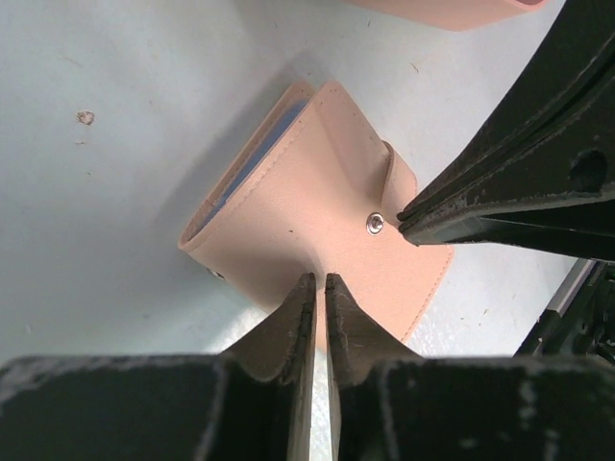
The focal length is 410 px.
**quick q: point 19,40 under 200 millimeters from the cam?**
Yep

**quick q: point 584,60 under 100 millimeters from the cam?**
Yep

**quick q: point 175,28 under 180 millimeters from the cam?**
Yep

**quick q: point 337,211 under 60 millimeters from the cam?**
Nope

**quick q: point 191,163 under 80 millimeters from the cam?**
Nope

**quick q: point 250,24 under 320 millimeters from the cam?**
Yep

